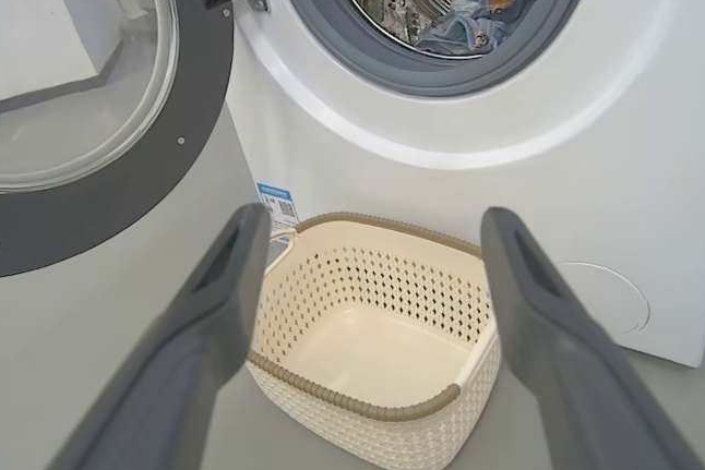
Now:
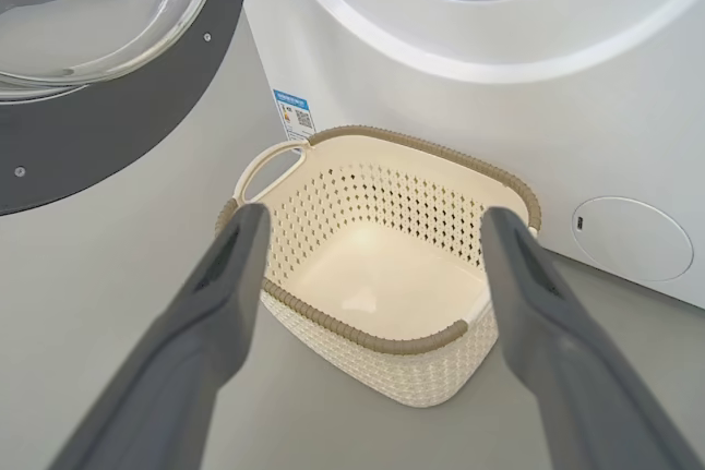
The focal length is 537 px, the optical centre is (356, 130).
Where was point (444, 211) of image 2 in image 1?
[425, 286]
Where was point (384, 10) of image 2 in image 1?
[360, 109]
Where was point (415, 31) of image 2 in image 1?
[388, 126]
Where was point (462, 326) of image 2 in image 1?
[455, 389]
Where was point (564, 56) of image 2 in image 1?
[519, 142]
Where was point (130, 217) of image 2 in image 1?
[114, 318]
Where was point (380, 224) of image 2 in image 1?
[364, 306]
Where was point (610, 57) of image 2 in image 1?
[558, 142]
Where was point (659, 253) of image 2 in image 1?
[620, 311]
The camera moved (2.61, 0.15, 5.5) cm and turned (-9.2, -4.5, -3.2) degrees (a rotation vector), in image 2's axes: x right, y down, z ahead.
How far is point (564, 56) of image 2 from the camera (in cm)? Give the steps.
Match in image 1: (519, 142)
Lens distortion: small
Without the rotation = (519, 142) rotated by (9.2, 4.5, 3.2) degrees = (569, 65)
Parallax in y = 65 - 56 = 9 px, too small to triangulate
Estimated depth ≈ 40.7 cm
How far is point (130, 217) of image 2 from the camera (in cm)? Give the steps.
Match in image 1: (114, 318)
Lens distortion: small
Without the rotation = (114, 318) rotated by (9.2, 4.5, 3.2) degrees = (164, 210)
Parallax in x = 164 - 130 = 34 px
Pixels from centre = 164 - 356 = -192 px
Depth = (focal length * move right - pixels from centre * move ahead) / parallax = (537 * 2.61 - (-192) * 5.5) / 34 = (1401.57 - (-1056)) / 34 = 2457.57 / 34 = 72.3 cm
